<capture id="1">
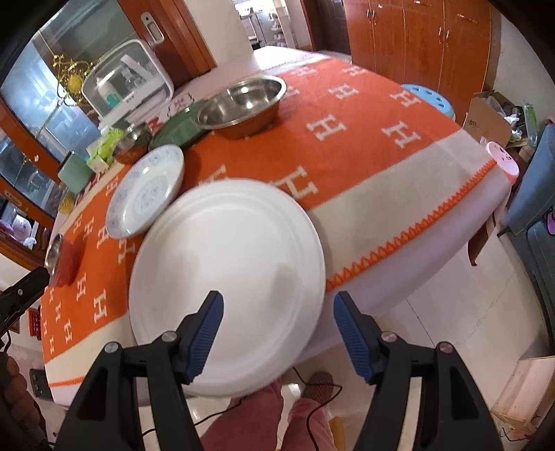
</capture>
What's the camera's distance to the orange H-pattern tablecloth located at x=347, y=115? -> 26.4 centimetres.
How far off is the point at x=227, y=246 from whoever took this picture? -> 21.3 centimetres.
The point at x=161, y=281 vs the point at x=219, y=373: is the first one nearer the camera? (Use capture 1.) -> No.
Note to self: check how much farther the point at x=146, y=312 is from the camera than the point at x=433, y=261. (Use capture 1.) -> 4.1 centimetres.
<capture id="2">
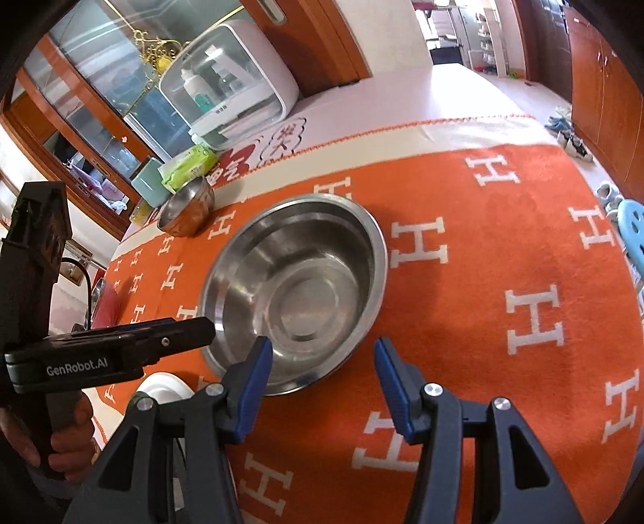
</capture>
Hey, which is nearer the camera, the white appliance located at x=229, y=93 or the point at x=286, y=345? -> The point at x=286, y=345.
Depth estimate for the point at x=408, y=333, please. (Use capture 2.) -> 15.3 centimetres.
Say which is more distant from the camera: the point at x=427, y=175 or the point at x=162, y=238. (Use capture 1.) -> The point at x=162, y=238.
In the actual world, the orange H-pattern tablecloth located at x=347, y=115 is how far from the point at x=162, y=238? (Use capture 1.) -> 30.7 centimetres.
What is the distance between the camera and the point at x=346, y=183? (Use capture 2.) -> 25.3 centimetres.
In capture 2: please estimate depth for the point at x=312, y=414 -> 15.2 centimetres.
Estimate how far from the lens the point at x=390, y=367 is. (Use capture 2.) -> 9.1 centimetres.
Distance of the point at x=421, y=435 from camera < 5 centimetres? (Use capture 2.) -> No.
